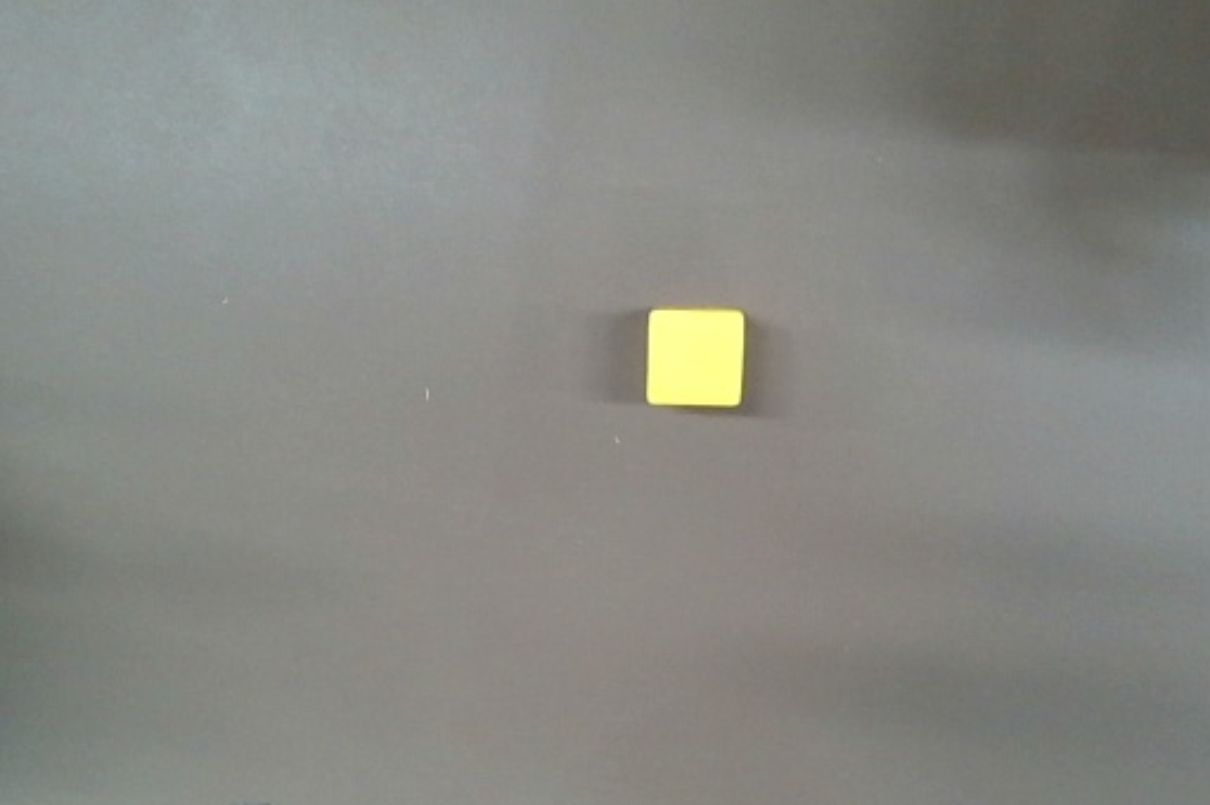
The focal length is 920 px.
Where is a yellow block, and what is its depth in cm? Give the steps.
Pixel: (692, 344)
Endpoints: (696, 308), (696, 406)
Span in the image = 406 - 308 = 98 px
Physical span ≈ 5.0 cm
Depth = focal length · physical span / span in the image = 920 · 5.0 / 98 = 46.9 cm
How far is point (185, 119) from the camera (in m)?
0.518
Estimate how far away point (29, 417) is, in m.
0.566
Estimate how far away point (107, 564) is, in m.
0.586
